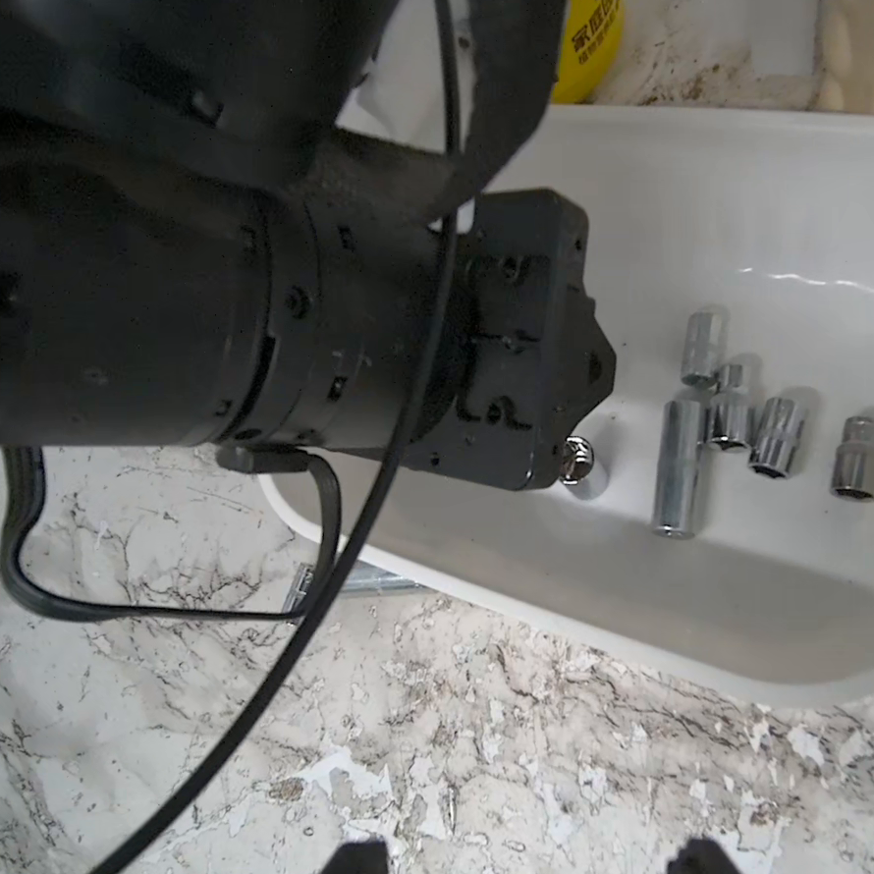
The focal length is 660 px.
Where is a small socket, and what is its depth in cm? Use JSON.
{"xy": [867, 433], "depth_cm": 22.6}
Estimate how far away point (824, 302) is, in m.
0.248
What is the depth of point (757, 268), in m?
0.258
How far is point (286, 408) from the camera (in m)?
0.119
